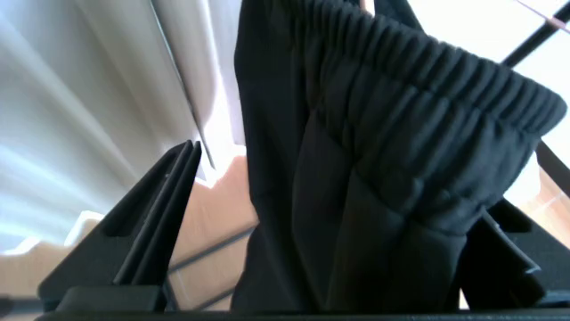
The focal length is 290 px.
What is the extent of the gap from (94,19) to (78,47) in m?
0.067

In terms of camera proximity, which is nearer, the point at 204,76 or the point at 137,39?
the point at 137,39

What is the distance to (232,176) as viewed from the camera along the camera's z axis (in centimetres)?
125.7

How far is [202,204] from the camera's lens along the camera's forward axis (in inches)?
47.05

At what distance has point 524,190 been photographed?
0.934 metres

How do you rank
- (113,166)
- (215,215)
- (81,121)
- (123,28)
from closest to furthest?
(123,28) → (81,121) → (113,166) → (215,215)

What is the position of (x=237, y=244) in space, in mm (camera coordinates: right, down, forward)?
(-174, 319, 1129)

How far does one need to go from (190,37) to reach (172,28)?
0.052m

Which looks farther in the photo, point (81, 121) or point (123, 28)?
point (81, 121)

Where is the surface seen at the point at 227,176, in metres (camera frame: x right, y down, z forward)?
(-0.236, 0.059, 1.257)

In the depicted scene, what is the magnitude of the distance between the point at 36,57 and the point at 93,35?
10.3 centimetres

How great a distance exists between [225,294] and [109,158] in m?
0.610

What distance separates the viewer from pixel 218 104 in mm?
918

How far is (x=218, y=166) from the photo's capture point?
1214 mm

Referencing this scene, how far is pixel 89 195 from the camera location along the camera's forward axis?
0.987 m

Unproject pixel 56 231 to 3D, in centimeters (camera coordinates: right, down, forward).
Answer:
(-82.5, 25.1, 105.7)

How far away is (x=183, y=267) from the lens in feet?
3.557

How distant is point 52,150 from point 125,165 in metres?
0.225

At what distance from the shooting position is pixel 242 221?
3.847ft

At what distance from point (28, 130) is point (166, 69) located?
0.329 m

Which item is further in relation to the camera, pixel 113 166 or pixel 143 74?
pixel 113 166

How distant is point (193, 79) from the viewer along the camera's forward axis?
0.766m

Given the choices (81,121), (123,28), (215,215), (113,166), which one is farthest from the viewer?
(215,215)
